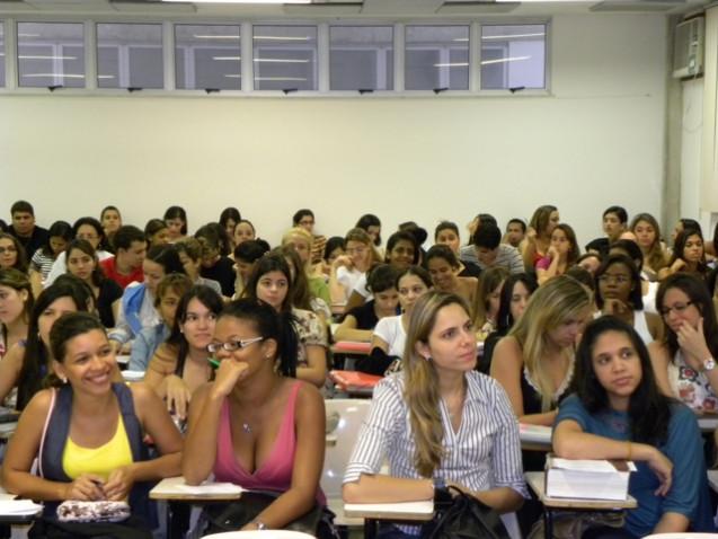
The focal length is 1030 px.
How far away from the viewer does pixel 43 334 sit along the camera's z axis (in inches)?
176

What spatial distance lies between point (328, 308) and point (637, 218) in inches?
157

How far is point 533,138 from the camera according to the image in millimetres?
11883

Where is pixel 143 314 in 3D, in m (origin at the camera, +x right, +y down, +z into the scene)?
(-1.33, 0.28, 6.37)

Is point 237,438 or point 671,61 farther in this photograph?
point 671,61

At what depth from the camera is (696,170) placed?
11375mm

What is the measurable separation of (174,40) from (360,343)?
678cm

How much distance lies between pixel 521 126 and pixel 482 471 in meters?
8.85

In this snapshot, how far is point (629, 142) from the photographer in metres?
11.9

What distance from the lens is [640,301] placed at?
18.9 feet

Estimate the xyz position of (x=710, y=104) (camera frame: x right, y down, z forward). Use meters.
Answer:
(3.66, -1.72, 10.69)

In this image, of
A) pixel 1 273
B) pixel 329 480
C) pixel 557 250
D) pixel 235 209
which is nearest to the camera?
pixel 329 480

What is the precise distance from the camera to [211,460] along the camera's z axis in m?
3.44

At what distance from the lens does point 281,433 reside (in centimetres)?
354

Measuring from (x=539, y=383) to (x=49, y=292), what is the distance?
2203 mm

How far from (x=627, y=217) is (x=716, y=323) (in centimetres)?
724

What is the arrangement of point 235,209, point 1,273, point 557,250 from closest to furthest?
point 1,273 → point 557,250 → point 235,209

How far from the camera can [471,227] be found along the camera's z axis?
11.1 metres

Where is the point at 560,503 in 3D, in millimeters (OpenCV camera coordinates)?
(625, 724, 3184)

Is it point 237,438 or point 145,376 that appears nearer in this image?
point 237,438

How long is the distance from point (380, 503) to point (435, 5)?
27.5 feet

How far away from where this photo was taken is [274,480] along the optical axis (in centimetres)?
353

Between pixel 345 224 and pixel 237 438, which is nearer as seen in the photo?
pixel 237 438
